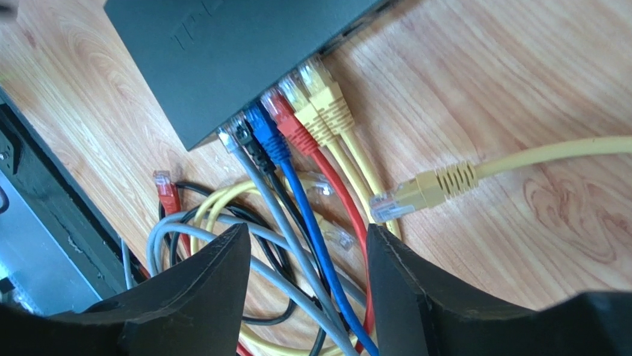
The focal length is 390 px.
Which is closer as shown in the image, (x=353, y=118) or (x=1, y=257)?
(x=353, y=118)

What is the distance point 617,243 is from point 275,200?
16.2 cm

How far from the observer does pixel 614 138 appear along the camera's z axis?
136 mm

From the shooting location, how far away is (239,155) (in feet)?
0.74

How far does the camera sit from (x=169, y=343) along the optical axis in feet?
0.22

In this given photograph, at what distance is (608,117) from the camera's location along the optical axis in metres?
0.14

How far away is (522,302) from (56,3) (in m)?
0.38

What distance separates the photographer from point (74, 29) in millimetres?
301

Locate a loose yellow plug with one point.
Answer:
[393,200]

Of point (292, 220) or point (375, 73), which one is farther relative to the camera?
point (292, 220)

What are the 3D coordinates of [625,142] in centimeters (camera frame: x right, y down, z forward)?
(10.6, -1.2, 13.4)

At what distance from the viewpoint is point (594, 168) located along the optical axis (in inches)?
5.86

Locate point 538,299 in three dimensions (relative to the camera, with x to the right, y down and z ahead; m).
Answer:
(0.104, 0.057, 0.182)

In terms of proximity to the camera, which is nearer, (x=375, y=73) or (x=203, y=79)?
(x=375, y=73)

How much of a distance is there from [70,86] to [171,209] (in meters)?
0.15

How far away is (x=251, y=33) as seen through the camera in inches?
7.01

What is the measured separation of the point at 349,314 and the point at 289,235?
5.6 cm

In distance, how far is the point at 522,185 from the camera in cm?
16.6
